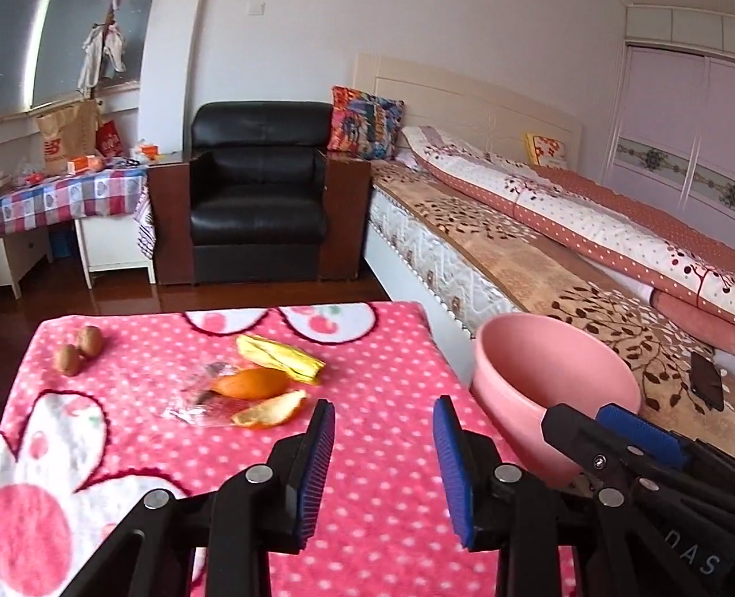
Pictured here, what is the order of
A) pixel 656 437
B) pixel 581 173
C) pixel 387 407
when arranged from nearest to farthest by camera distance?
pixel 656 437, pixel 387 407, pixel 581 173

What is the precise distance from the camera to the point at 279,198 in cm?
142.1

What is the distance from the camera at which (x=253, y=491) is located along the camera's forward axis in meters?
0.069

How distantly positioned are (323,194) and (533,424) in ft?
4.109

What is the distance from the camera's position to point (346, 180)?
1.364 metres

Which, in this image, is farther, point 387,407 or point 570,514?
point 387,407

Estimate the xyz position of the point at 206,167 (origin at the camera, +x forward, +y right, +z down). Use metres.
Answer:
(1.436, -0.745, -0.612)

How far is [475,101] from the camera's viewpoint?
6.144 ft

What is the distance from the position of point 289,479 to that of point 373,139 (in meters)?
1.848

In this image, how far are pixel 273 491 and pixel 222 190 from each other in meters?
1.613

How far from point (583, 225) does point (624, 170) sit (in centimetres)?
249.8

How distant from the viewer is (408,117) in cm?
181.8

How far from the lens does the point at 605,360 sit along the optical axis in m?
0.400

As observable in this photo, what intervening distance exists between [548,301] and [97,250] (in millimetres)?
1707

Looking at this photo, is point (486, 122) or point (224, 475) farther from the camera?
point (486, 122)

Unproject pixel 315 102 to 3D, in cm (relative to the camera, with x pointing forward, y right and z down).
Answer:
(170.4, -29.4, -107.5)

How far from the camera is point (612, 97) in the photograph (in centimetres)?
212.0

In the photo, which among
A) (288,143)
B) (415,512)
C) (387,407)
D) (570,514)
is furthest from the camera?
(288,143)

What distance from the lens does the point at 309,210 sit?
1396mm

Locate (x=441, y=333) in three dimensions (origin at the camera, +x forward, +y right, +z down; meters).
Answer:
(0.939, 0.201, 0.094)

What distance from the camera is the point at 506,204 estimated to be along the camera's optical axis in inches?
39.29

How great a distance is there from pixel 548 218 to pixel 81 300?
1.836 m

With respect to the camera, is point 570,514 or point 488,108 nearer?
point 570,514
